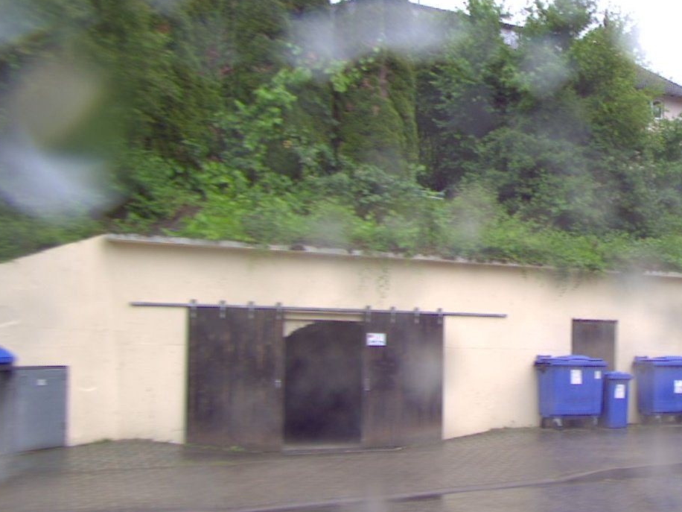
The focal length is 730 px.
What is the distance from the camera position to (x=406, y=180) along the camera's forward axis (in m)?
15.3

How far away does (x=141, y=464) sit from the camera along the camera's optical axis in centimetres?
1200

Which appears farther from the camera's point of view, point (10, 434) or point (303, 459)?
point (10, 434)

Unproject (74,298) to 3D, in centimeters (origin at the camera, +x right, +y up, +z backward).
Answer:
(-377, -64, -1174)

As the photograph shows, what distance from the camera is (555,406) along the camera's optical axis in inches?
508

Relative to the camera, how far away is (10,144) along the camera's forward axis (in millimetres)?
13550

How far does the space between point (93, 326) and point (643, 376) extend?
9.77 meters

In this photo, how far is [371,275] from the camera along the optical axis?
43.0ft

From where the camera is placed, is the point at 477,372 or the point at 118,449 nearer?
the point at 118,449

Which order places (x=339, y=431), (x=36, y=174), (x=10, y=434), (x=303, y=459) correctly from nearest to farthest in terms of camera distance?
(x=303, y=459) < (x=10, y=434) < (x=36, y=174) < (x=339, y=431)

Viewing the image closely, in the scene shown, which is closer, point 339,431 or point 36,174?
point 36,174

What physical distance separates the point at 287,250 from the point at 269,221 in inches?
21.9

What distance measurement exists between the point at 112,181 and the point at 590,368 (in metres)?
8.82

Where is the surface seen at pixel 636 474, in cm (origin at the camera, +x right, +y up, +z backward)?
(396, -283, -921)

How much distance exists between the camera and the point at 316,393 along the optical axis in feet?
64.6

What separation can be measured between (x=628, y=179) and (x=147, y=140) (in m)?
9.92

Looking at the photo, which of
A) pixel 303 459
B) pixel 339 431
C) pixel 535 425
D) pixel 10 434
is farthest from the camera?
pixel 339 431

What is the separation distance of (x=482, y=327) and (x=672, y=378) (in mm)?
3977

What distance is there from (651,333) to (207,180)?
9.29m

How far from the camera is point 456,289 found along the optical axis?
1341 centimetres

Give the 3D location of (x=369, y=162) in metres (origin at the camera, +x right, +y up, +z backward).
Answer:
(0.65, 1.89, -15.87)

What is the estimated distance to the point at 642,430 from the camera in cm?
1362

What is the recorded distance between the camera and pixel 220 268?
12.6 metres
